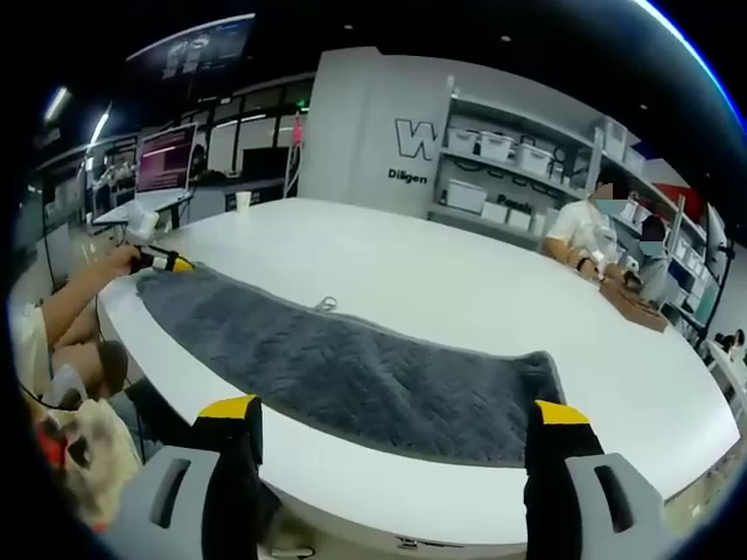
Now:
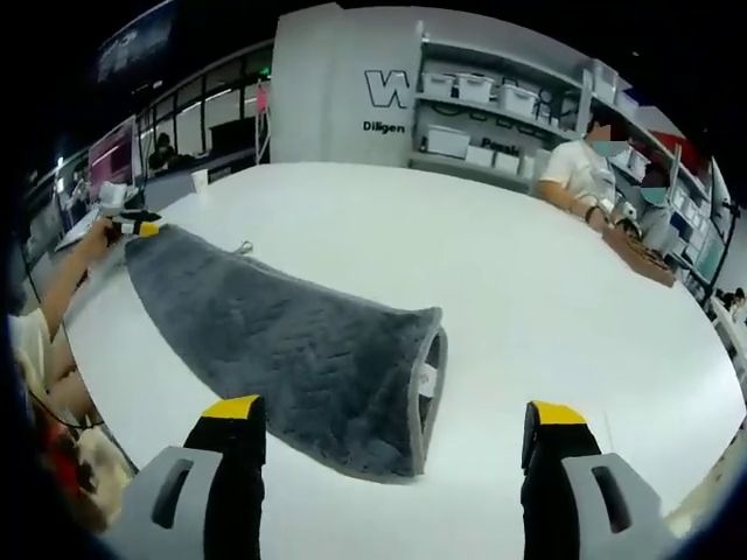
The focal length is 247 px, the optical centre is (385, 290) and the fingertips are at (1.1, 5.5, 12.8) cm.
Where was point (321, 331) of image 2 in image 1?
[357, 360]
